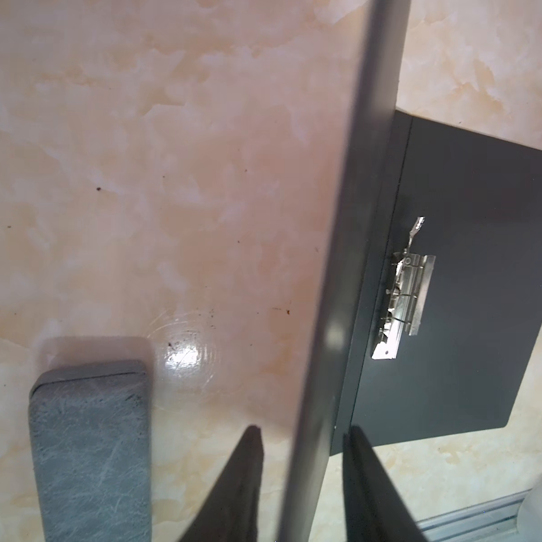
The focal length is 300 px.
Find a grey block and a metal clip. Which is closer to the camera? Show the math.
Grey block: at (89, 414), depth ≈ 19.6 cm
Metal clip: at (414, 268), depth ≈ 27.4 cm
Compare the depths: 19.6 < 27.4
Answer: grey block
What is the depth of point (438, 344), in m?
0.318
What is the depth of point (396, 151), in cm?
24.4
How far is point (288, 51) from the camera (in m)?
0.203
